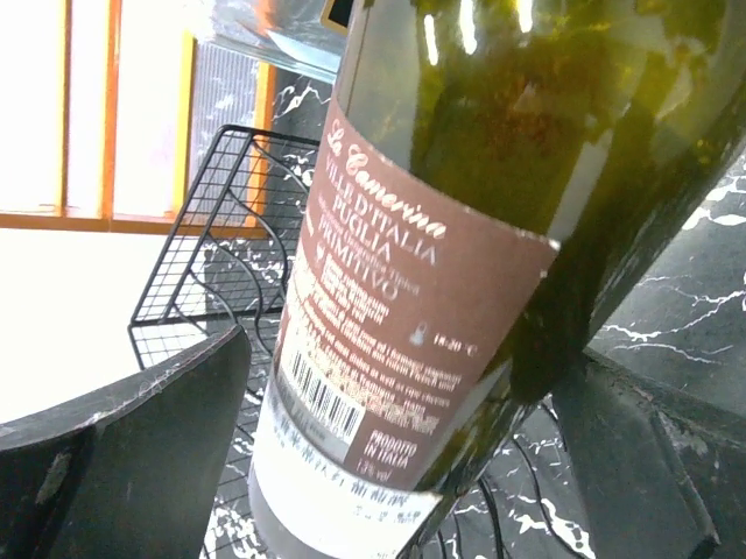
**How far does the bottle at <537, 128> lie from the point of view of this shot in inches? Roughly is fine.**
3

**With respect to the gripper, is the bottle at <537, 128> located on the left or on the right?**
right

**Give the depth of the brown label at <417, 274> relative to the camera. Answer in inches. Roughly is fine.**
3

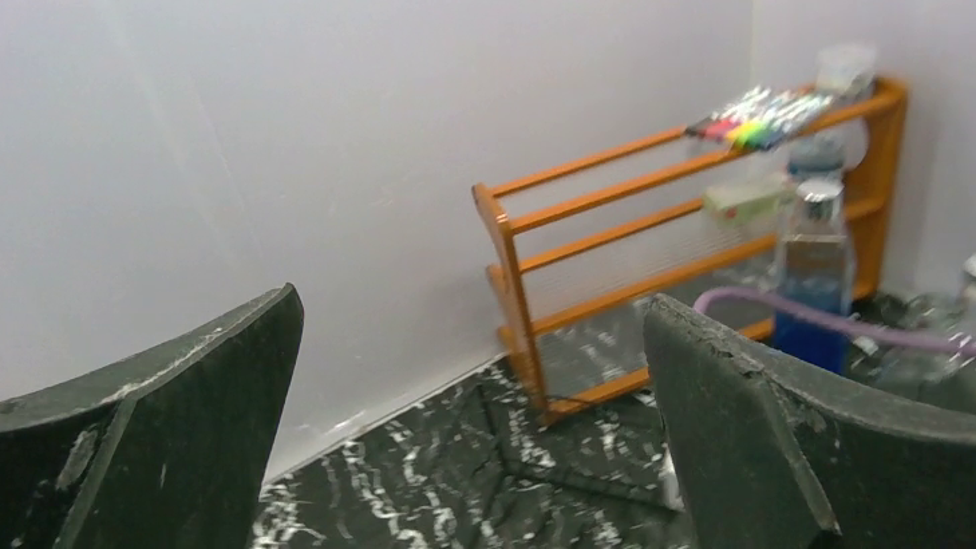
**How far does the bottle at <816, 244> lie from the point of view of this shot in inches? Roughly is fine.**
19

**With respect to the gripper, is the bottle at <816, 244> located on the left or on the right?**
right

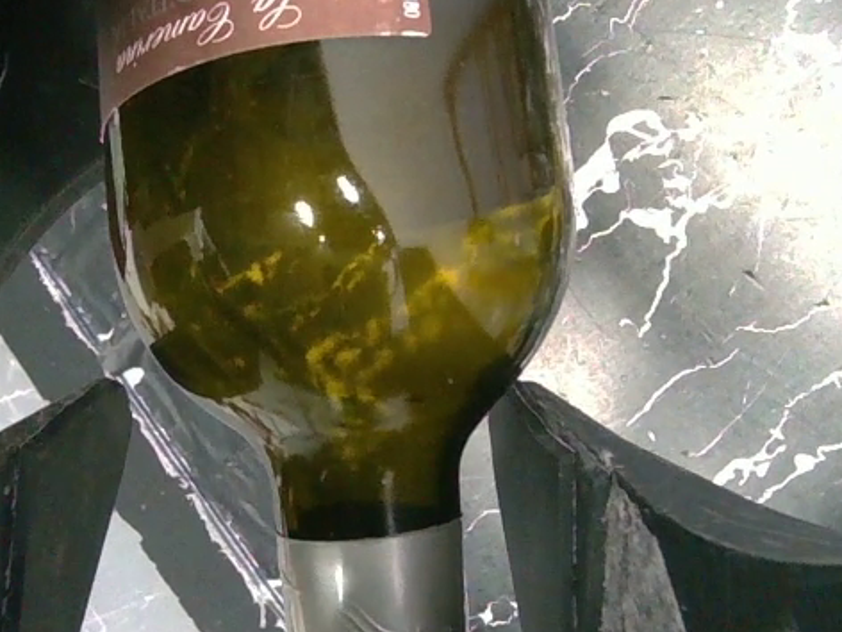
**How far does the bottle at <341, 215> lie from the point of view of this shot in inches? Roughly is fine.**
4

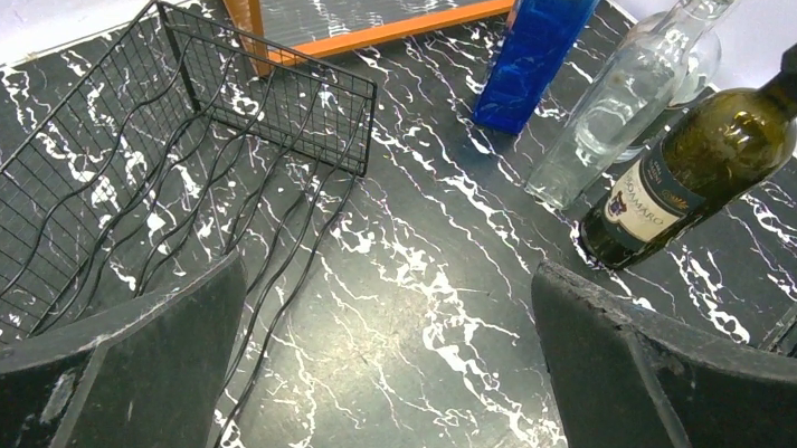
**How far does the wine bottle at <728, 145> lie from the point of view of this shot in inches? Roughly is fine.**
13

